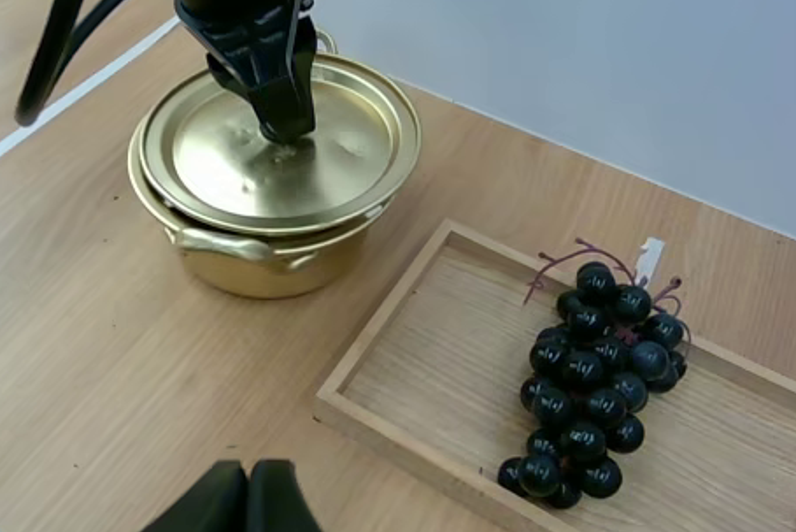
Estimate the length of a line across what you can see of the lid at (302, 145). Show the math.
Real span ≈ 16.7 cm
Edges: (143, 170), (420, 128)
Span in the image = √((420 - 143)² + (170 - 128)²) = 280 px
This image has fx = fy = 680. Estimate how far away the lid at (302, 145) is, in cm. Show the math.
Depth = focal length × real span / span in the image = 680 × 16.7 / 280 = 40.6 cm
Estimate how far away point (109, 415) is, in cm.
37.9
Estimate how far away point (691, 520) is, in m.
0.350
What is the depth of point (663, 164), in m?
0.503
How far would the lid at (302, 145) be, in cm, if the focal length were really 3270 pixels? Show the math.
Depth = focal length × real span / span in the image = 3270 × 16.7 / 280 = 195.0 cm
